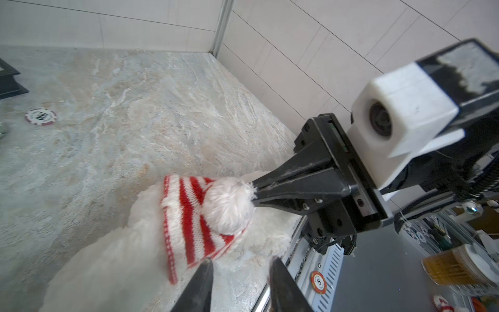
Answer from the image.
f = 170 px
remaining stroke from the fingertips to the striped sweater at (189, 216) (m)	0.047
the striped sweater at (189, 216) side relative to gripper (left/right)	left
